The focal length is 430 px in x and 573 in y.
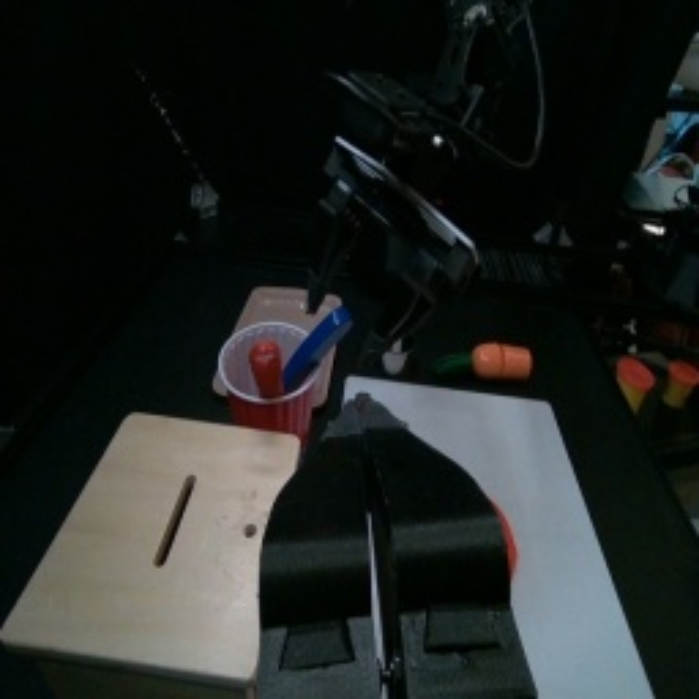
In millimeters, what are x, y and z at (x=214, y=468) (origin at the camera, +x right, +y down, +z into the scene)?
(-105, 67, 328)

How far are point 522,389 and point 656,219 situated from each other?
502 millimetres

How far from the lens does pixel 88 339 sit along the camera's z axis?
1.942 feet

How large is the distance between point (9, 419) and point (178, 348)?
8.02 inches

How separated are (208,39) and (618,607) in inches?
36.26

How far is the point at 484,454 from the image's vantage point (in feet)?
1.589

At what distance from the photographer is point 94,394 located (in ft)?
1.770

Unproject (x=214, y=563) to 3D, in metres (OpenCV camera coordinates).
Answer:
(-0.089, 0.104, 0.278)

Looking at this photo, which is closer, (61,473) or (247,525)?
(247,525)

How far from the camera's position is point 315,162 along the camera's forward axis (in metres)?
0.896

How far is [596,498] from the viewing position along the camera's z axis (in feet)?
1.497

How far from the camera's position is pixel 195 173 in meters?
0.903

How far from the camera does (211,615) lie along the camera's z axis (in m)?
0.258

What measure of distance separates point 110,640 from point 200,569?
55 millimetres

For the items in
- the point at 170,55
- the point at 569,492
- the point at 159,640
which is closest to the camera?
the point at 159,640

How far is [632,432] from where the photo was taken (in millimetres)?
524

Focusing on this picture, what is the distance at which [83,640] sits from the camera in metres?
0.245

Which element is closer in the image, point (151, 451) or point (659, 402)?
point (151, 451)

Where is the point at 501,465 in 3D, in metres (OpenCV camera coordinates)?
(0.167, 0.094, 0.474)

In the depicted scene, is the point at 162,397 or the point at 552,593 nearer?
the point at 552,593

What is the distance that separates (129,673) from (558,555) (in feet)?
1.192

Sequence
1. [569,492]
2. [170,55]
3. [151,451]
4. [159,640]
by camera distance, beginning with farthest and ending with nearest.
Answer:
1. [170,55]
2. [569,492]
3. [151,451]
4. [159,640]

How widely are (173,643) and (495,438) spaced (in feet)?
1.239
